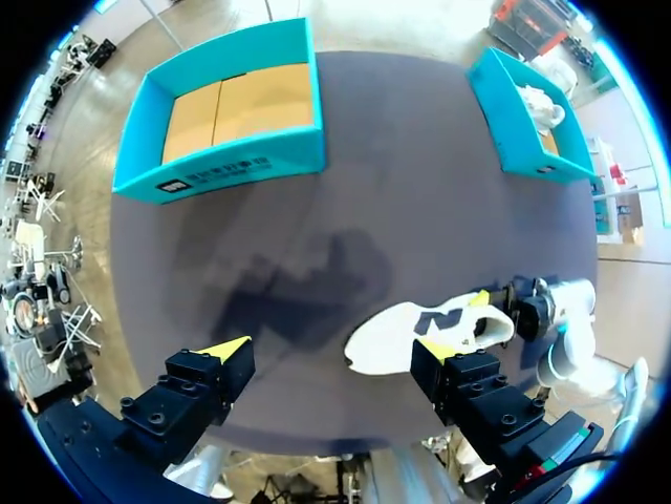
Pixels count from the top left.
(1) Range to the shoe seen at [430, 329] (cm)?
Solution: 30.6
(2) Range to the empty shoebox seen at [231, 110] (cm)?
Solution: 35.4
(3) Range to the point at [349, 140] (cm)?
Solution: 36.3
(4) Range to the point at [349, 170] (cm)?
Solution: 36.5
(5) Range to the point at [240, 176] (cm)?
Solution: 32.9
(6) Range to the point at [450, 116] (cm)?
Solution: 36.5
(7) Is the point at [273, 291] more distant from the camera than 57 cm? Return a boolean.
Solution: False
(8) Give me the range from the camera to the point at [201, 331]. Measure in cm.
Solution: 37.2
